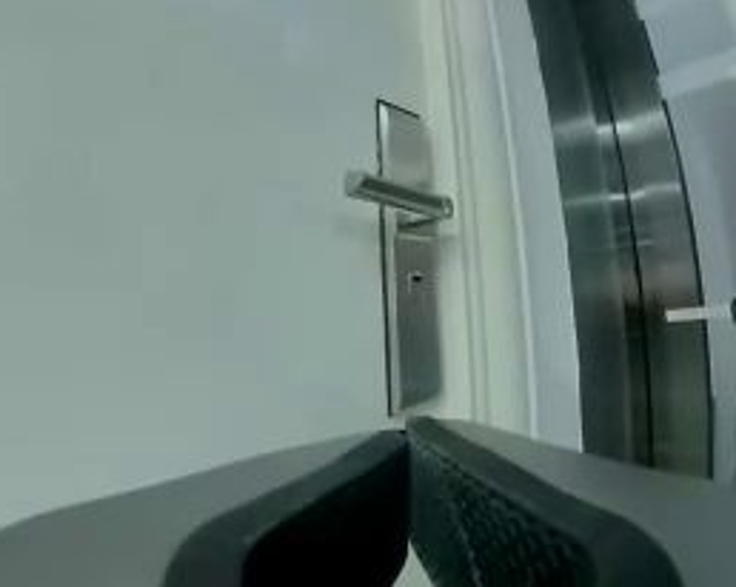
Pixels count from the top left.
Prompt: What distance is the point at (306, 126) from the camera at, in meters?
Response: roughly 0.381 m

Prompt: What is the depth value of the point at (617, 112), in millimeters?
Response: roughly 699 mm

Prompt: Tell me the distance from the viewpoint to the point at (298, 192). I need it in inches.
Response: roughly 14.7 in

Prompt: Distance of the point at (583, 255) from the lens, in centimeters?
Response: roughly 65.3 cm

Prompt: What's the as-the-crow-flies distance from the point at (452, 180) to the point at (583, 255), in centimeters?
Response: roughly 31.6 cm

